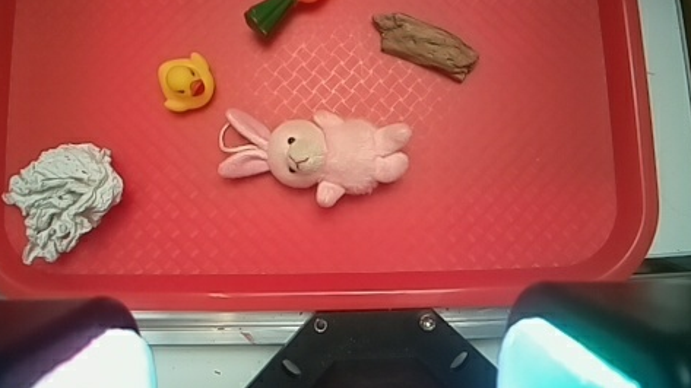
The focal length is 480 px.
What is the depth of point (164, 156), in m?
0.296
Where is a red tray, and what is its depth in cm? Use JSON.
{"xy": [304, 288], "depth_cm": 27.7}
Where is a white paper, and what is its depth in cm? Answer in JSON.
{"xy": [65, 197], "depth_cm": 27.7}
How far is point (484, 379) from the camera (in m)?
0.256
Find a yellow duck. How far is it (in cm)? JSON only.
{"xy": [184, 80], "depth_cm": 27.6}
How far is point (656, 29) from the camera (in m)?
0.299
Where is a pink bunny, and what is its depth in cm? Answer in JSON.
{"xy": [320, 155], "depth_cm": 25.9}
